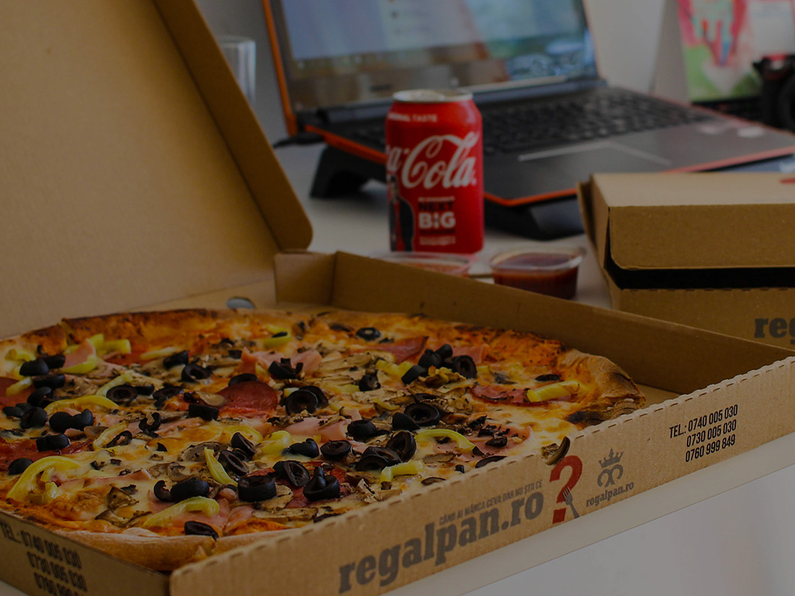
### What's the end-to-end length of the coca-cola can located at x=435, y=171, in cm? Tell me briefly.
10.2 cm end to end.

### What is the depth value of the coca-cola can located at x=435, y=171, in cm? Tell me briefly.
Maybe 98.7 cm.

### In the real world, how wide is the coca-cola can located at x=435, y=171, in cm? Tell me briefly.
It measures about 6.1 cm.

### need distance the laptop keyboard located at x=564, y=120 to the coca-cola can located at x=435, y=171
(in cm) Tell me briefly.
Roughly 34.2 cm.

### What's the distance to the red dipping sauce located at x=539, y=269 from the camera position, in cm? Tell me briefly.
The depth is 95.6 cm.

